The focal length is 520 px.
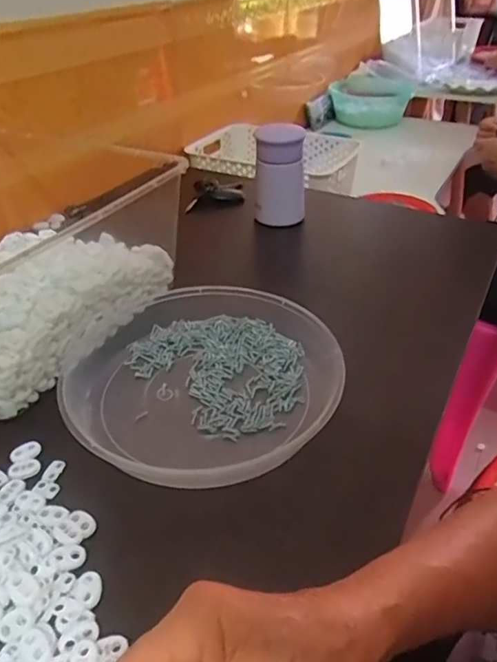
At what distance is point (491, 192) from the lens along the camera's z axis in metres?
1.905

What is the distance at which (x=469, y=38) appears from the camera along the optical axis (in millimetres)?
2169

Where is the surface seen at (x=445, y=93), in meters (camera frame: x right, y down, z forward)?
(0.626, -0.753, 1.644)

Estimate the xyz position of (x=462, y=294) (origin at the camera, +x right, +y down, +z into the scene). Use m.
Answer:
(0.336, -0.058, 0.811)

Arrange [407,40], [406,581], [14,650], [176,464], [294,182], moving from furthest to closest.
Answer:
[407,40]
[294,182]
[176,464]
[14,650]
[406,581]

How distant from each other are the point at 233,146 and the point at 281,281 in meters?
0.478

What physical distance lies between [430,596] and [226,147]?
3.517 feet

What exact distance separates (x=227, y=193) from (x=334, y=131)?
2.826 ft

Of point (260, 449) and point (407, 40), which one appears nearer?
point (260, 449)

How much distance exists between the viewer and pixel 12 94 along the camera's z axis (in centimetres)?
67.9

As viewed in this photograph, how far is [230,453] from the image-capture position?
42.0cm

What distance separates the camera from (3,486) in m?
0.386

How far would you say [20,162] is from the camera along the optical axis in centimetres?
71.0

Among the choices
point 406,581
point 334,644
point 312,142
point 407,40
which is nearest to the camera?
point 334,644

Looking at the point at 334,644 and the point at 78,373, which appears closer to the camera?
the point at 334,644

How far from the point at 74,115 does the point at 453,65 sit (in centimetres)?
182.2

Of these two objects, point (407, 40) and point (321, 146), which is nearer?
point (321, 146)

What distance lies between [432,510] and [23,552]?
3.600 ft

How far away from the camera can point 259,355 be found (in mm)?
505

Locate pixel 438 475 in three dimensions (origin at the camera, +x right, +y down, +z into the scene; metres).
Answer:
(0.450, 0.344, 1.232)

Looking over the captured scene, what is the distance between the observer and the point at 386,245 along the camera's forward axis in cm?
78.7

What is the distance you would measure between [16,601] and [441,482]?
112.5 centimetres

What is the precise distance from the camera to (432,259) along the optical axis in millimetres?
789
